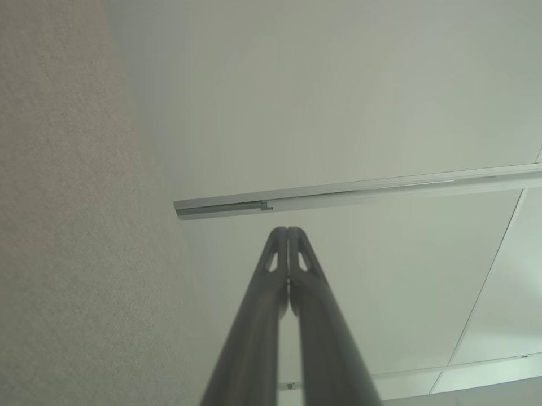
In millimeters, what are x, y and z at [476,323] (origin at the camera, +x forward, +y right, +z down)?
(963, 785, 460)

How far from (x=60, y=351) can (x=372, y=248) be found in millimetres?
759

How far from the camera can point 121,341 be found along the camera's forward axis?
9.22 inches

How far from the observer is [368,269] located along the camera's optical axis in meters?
0.833

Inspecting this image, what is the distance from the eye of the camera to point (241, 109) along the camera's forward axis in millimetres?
611

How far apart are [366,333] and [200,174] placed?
0.830 m

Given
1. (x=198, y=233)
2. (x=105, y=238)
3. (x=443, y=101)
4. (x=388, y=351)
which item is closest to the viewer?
(x=105, y=238)

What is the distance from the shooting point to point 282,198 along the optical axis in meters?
0.724

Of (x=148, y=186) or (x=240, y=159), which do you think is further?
(x=240, y=159)

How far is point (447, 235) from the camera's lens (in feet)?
2.522

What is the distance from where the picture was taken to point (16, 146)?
165mm

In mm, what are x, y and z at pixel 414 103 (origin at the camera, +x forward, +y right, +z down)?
(601, 321, -223)

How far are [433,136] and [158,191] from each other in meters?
0.612

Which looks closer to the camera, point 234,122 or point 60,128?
point 60,128

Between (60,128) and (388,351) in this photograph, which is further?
(388,351)

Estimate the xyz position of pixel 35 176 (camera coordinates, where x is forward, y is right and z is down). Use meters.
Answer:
(0.176, -0.143, -0.016)

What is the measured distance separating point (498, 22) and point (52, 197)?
77.3 cm

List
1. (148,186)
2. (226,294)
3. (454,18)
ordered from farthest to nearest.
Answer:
(226,294), (454,18), (148,186)

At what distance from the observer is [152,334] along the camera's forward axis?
0.285m

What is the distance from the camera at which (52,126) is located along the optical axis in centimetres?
19.3

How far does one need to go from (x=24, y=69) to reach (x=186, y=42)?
17.18 inches

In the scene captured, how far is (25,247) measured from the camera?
163 millimetres

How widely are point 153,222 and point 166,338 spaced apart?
133 mm
